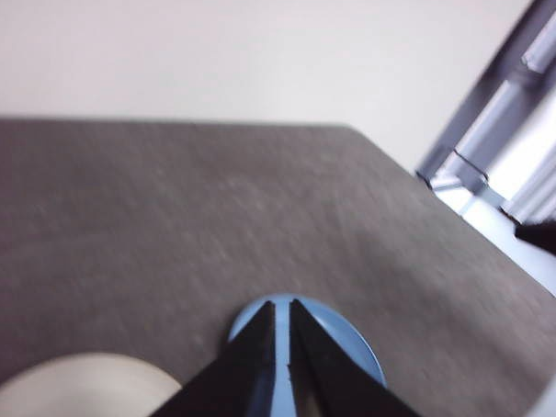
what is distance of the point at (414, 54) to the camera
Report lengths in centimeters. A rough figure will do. 119 cm.
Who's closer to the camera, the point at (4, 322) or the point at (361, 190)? The point at (4, 322).
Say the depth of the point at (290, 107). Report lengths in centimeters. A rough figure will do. 104 cm.
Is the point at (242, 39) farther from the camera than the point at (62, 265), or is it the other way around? The point at (242, 39).
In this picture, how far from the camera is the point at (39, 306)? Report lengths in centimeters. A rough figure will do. 44 cm.
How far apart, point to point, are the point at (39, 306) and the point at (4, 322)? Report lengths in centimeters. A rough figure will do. 4 cm.
